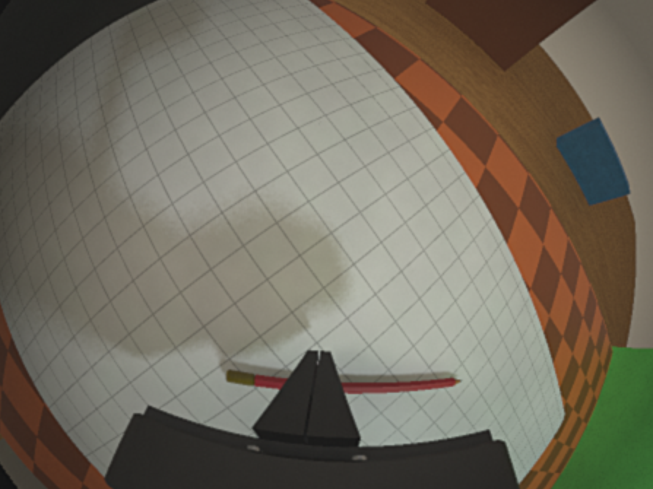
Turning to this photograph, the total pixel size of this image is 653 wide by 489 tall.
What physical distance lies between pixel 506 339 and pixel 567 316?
0.431 ft

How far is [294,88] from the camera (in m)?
0.144

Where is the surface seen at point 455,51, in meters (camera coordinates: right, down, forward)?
(0.795, -1.228, 1.141)

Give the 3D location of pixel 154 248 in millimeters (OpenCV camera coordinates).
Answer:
(-91, 3, 114)

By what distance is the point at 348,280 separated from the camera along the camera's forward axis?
13.5cm

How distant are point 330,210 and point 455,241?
0.285 ft

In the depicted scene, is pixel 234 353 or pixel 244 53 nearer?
pixel 234 353

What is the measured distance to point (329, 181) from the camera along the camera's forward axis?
0.140 metres

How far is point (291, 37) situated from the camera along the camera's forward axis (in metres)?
0.150

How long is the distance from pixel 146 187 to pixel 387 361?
0.169m

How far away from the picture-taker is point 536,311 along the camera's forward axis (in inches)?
6.75

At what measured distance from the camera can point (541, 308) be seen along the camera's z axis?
174 mm

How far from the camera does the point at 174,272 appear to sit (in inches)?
4.52

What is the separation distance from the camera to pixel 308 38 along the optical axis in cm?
15.3

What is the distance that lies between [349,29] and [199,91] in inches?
5.44

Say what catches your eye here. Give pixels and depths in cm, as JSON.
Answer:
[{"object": "pencil", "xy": [348, 386], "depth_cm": 12.1}]

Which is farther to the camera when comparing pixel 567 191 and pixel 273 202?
pixel 567 191
